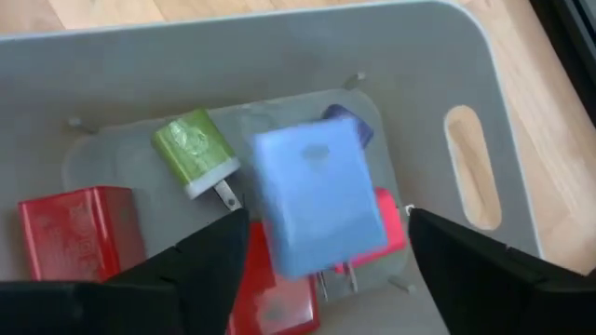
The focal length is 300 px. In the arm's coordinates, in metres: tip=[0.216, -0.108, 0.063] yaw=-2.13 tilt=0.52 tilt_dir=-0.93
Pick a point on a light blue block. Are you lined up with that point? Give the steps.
Light blue block: at (292, 153)
Where the gripper would land: (291, 214)
Gap right in the picture ≈ -0.012 m
Gap up in the picture ≈ 0.024 m
Picture right, in the arm's axes = (cos(yaw), sin(yaw)) = (cos(-2.13), sin(-2.13)) = (-0.531, -0.848)
Picture up, in the arm's axes = (-sin(yaw), cos(yaw)) = (0.848, -0.531)
Move = gap right × picture right + gap up × picture up = -0.012 × (-0.531, -0.848) + 0.024 × (0.848, -0.531) = (0.027, -0.003) m
Target = tip + move = (0.216, -0.108) + (0.027, -0.003) = (0.243, -0.111) m
Distance to move = √(0.027² + (-0.003)²) = 0.027 m
Lined up (within 0.02 m)? 0.027 ≥ 0.02, so no
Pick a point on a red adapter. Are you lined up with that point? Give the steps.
Red adapter: at (84, 240)
Where the gripper would land: (291, 214)
Gap right in the picture ≈ -0.091 m
Gap up in the picture ≈ -0.009 m
Picture right, in the arm's axes = (cos(yaw), sin(yaw)) = (cos(-2.13), sin(-2.13)) = (-0.531, -0.848)
Picture up, in the arm's axes = (-sin(yaw), cos(yaw)) = (0.848, -0.531)
Move = gap right × picture right + gap up × picture up = -0.091 × (-0.531, -0.848) + (-0.009) × (0.848, -0.531) = (0.041, 0.082) m
Target = tip + move = (0.216, -0.108) + (0.041, 0.082) = (0.257, -0.026) m
Distance to move = √(0.041² + 0.082²) = 0.092 m
Lined up (within 0.02 m)? 0.092 ≥ 0.02, so no
